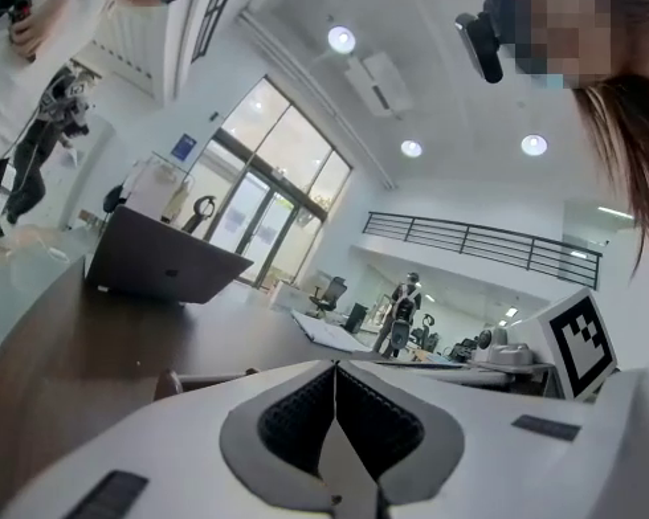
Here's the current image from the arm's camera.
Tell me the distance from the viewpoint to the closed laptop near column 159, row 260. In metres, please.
0.305 metres
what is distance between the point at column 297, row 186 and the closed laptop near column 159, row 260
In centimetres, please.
456.0 centimetres
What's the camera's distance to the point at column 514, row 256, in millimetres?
2981 millimetres
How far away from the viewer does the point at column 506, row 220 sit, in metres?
3.309 metres
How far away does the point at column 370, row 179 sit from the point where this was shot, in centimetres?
556.5 centimetres
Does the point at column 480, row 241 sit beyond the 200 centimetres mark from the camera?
yes
